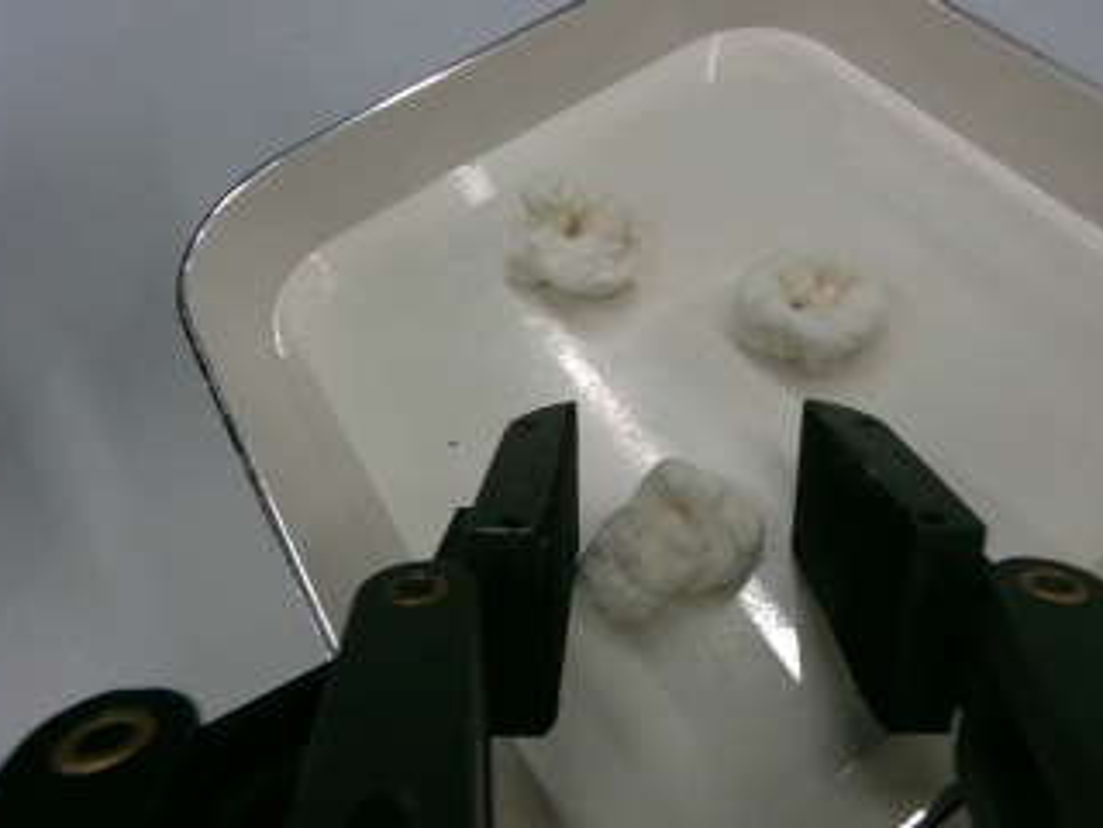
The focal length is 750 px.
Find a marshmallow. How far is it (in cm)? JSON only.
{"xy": [677, 533], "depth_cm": 10.6}
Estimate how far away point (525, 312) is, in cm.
13.9
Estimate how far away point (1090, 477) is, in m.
0.110
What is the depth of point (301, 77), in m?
0.189
